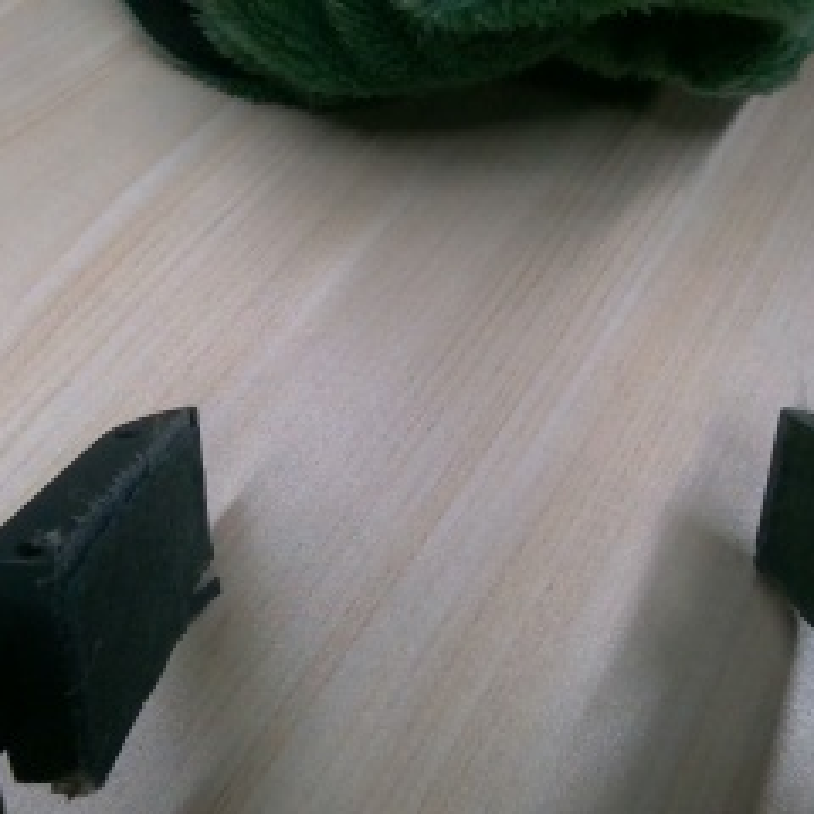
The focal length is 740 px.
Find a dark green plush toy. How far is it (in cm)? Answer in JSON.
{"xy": [303, 52], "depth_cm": 12.8}
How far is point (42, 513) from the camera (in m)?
0.06
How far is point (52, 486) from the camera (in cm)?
6.8
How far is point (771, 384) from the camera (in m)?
0.12
